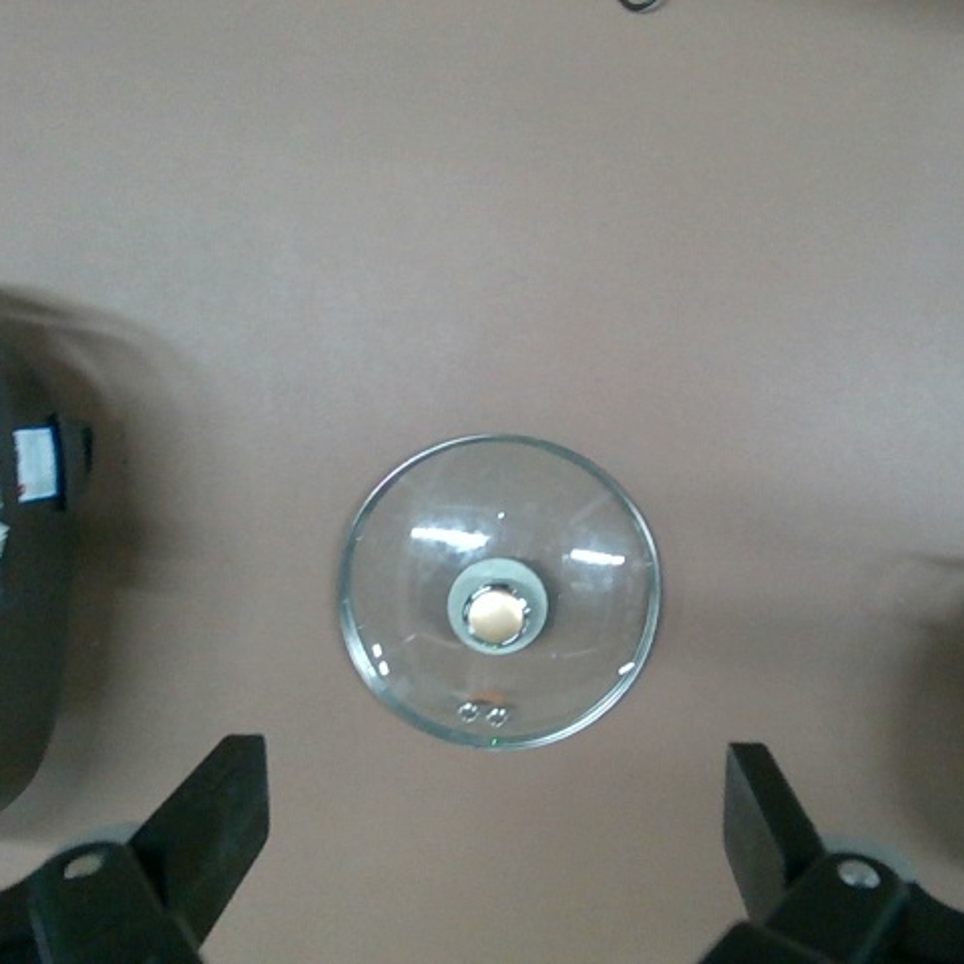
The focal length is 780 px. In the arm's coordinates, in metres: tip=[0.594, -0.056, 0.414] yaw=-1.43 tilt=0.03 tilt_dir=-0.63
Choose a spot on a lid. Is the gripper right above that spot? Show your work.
Lid: pixel (503, 573)
Where the gripper would land: (521, 538)
Error right in the image: about -0.014 m
Error up in the image: about -0.024 m
Image right, in the arm's axes = (cos(yaw), sin(yaw)) = (cos(-1.43), sin(-1.43)) = (0.140, -0.990)
Image up, in the arm's axes = (-sin(yaw), cos(yaw)) = (0.990, 0.140)
Move = error right * image right + error up * image up = -0.014 * (0.140, -0.990) + (-0.024) * (0.990, 0.140) = (-0.026, 0.011) m
Target = tip + move = (0.594, -0.056) + (-0.026, 0.011) = (0.568, -0.045) m
Distance to move = sqrt((-0.026)^2 + 0.011^2) = 0.028 m
Lined up (within 0.02 m)? 0.028 >= 0.02, so no
